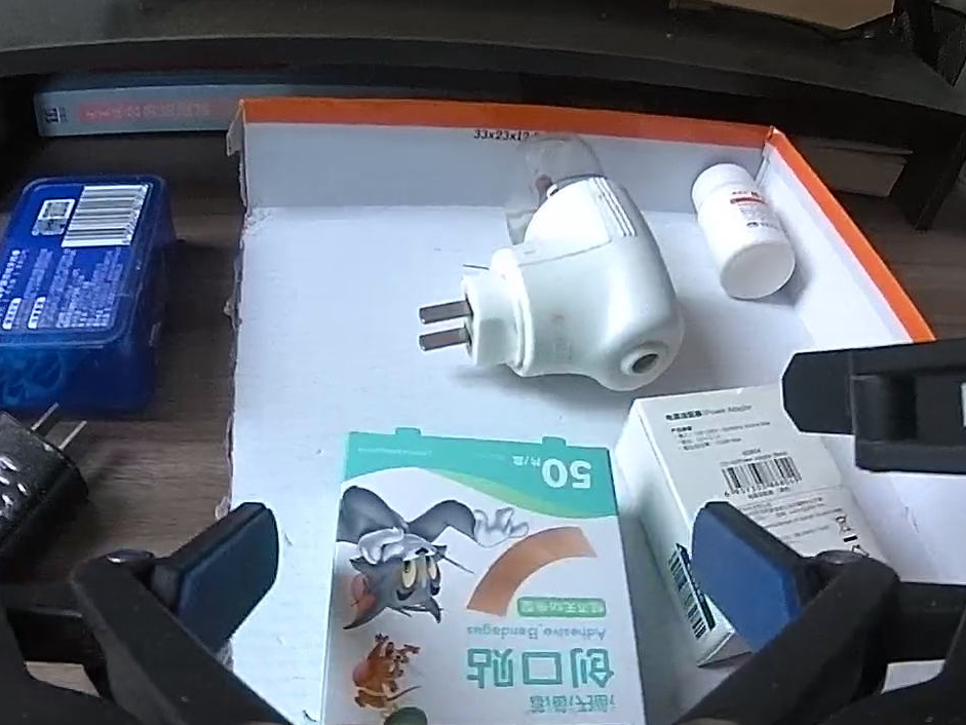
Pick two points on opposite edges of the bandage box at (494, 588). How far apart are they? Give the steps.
Physical span ≈ 6.8 cm
Edge pixels: (332, 586), (627, 590)
Span in the image = √((627 − 332)² + (590 − 586)²) = 295 px
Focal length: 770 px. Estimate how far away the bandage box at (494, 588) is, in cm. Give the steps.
Distance from the camera = focal length × physical span ÷ span in the image = 770 × 6.8 ÷ 295 = 17.7 cm
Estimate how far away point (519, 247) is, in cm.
23.3
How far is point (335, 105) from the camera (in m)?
0.27
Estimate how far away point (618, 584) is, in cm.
17.1
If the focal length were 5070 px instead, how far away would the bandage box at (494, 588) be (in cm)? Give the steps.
Distance from the camera = focal length × physical span ÷ span in the image = 5070 × 6.8 ÷ 295 = 116.9 cm
